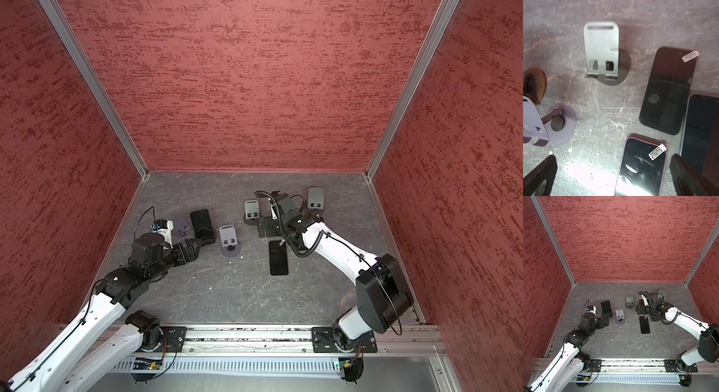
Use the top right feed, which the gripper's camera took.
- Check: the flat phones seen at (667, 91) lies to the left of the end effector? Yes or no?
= no
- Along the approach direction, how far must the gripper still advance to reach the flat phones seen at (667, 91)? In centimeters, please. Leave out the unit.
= 13.4
